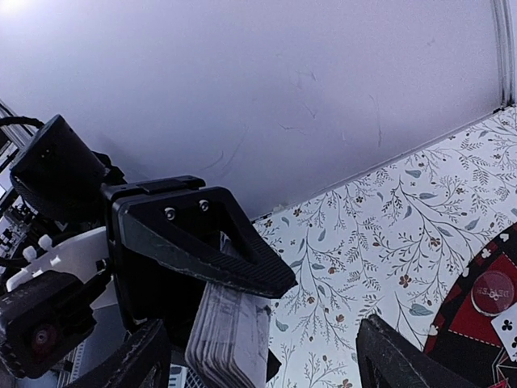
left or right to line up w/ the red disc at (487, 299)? The answer is right.
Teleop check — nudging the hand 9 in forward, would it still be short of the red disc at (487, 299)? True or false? False
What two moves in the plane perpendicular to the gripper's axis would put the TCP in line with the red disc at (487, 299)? Move 11.1 in to the right and 5.4 in down.
